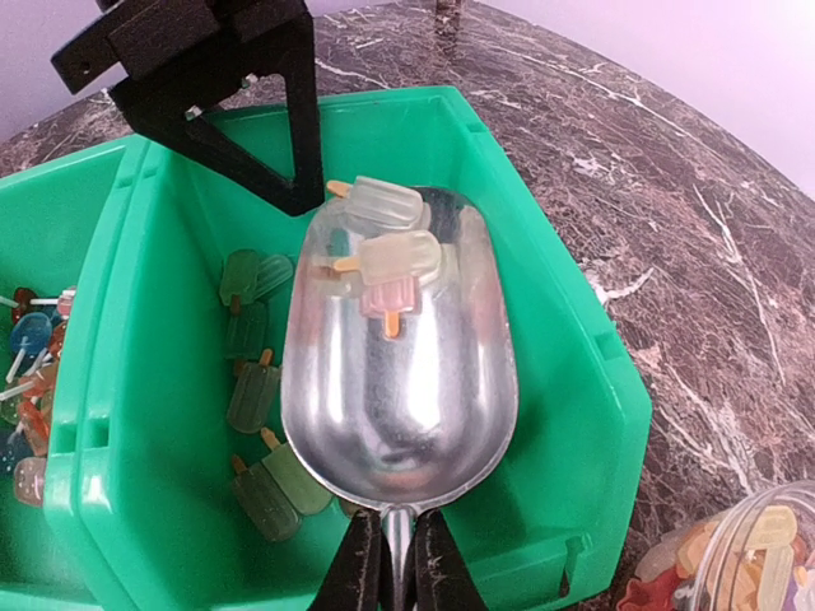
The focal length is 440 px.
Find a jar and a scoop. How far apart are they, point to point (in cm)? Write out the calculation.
Jar: pixel (731, 556), depth ≈ 8.8 cm
Scoop: pixel (400, 420), depth ≈ 9.9 cm
Gap across the image ≈ 11.0 cm
Depth gap = 9.9 - 8.8 = 1.1 cm
Straight-line distance = sqrt(gap across the image^2 + depth gap^2) = sqrt(11.0^2 + 1.1^2) = 11.1 cm
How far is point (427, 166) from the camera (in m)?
0.169
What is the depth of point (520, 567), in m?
0.088
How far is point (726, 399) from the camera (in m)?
0.172
